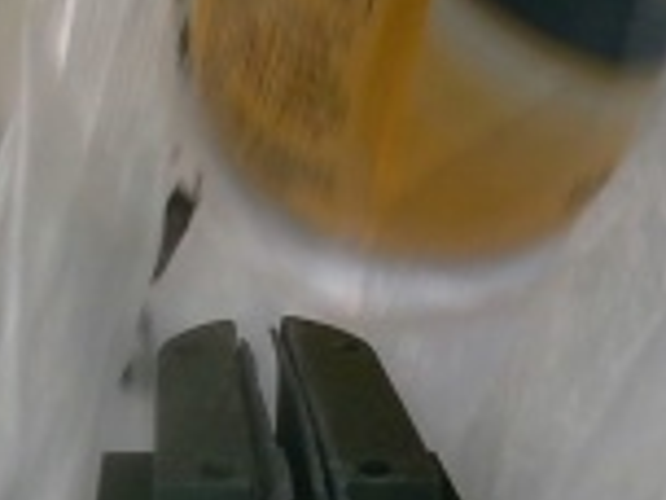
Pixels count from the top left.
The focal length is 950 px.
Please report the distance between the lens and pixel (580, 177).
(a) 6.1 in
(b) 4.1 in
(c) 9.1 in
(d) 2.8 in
(b) 4.1 in
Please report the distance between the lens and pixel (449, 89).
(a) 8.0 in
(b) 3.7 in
(b) 3.7 in
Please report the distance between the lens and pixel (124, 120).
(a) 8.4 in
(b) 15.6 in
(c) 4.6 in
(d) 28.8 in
(c) 4.6 in
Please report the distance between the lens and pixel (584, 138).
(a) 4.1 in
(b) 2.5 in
(a) 4.1 in
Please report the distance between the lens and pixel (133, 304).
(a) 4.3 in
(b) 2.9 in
(a) 4.3 in
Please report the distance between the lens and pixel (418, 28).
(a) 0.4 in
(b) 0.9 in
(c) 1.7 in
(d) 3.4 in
(d) 3.4 in
